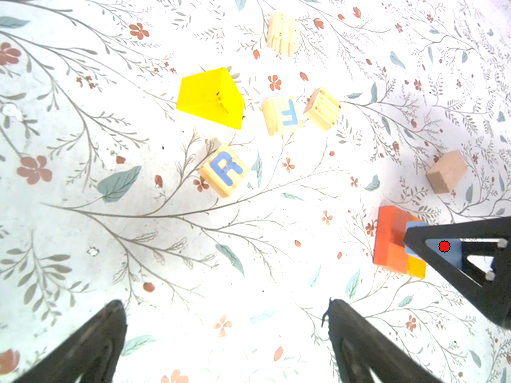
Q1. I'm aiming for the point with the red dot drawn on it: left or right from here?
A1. right

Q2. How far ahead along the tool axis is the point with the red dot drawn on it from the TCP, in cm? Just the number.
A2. 9.3

